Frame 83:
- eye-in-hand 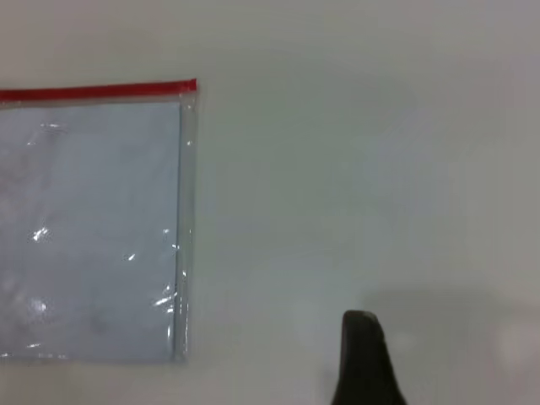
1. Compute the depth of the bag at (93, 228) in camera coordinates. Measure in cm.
around 43.9 cm
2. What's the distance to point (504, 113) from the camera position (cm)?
around 41.7 cm
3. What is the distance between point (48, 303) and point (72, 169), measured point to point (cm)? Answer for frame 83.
around 11.6 cm
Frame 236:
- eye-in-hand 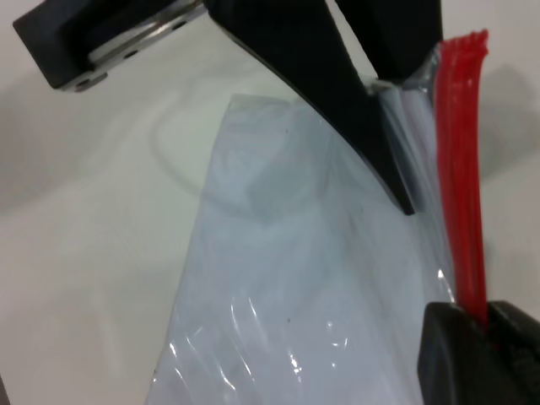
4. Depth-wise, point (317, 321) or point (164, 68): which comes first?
point (317, 321)
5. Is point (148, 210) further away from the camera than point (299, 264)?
yes
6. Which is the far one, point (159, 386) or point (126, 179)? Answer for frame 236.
point (126, 179)
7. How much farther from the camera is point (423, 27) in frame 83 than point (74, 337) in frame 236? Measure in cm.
12.9 cm
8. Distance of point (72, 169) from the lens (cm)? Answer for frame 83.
around 45.3 cm
